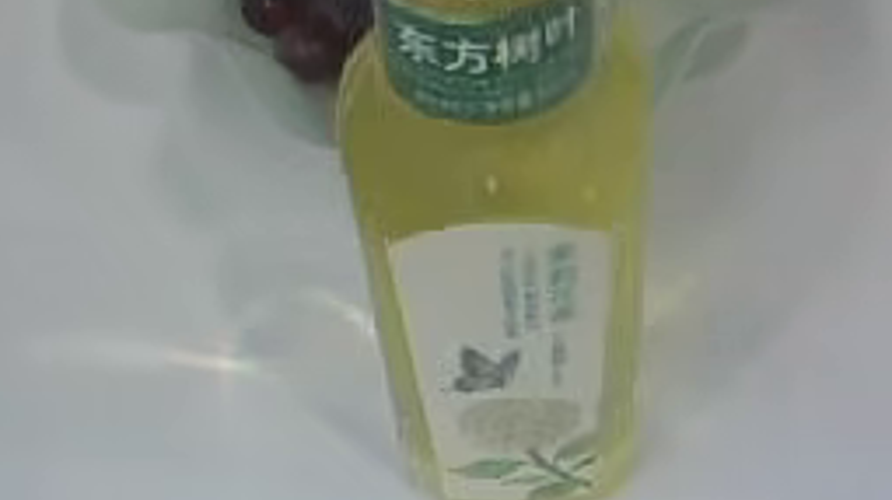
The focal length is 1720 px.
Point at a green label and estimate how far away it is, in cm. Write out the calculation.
Position in the image: (515, 64)
Endpoints: (388, 65), (593, 43)
Size in pixels = √((593 - 388)² + (65 - 43)²) = 206 px
Actual size ≈ 3.8 cm
Distance = focal length × actual size / size in pixels = 1720 × 3.8 / 206 = 31.7 cm
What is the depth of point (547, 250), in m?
0.340
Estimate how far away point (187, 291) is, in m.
0.475
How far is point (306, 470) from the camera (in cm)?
44.5
